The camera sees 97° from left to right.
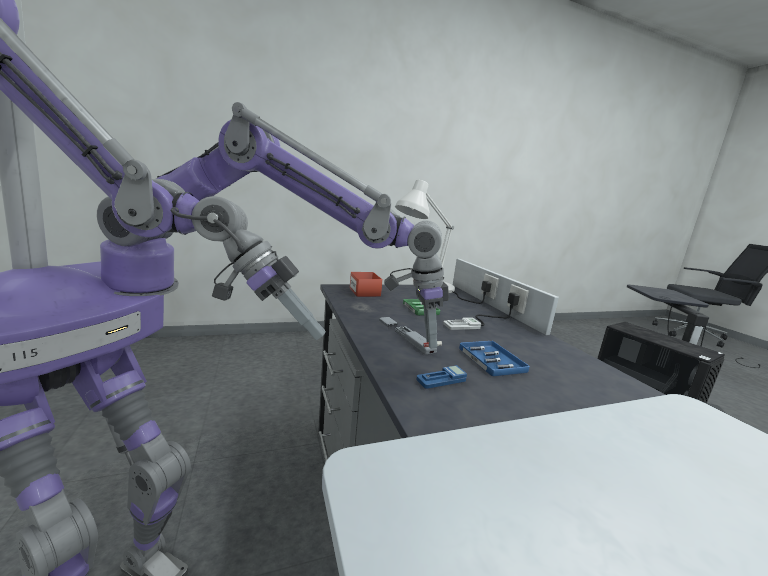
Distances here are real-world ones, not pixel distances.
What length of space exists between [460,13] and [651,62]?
78.31 inches

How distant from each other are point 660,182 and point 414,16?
3.028 metres

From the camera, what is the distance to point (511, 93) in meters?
2.703

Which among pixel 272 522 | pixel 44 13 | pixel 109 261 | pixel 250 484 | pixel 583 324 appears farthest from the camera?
pixel 583 324

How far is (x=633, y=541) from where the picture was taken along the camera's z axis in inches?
15.27

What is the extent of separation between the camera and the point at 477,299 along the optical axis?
141.6 centimetres

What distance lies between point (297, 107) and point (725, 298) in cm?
415.7

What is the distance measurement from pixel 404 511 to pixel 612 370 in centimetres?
75.5

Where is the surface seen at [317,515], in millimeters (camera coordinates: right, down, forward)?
(-234, 800, 1187)

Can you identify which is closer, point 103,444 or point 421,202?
point 421,202

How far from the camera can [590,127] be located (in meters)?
3.042

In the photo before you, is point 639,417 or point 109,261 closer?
point 639,417

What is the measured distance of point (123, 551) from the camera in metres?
1.016

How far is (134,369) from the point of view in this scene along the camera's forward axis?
2.788 feet

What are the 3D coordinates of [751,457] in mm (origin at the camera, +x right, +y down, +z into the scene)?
(600, 277, 552)

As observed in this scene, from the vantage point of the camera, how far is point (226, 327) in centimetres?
248.0

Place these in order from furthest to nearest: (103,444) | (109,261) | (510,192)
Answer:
(510,192)
(103,444)
(109,261)

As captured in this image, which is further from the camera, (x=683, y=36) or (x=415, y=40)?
(x=683, y=36)

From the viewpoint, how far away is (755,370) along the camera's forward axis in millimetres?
2799

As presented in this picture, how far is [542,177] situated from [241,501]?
10.425 ft

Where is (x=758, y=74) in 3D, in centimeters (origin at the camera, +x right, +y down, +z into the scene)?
(375.9, -214.3, 339.1)

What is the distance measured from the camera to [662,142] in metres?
3.373

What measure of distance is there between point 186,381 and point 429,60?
264.2cm
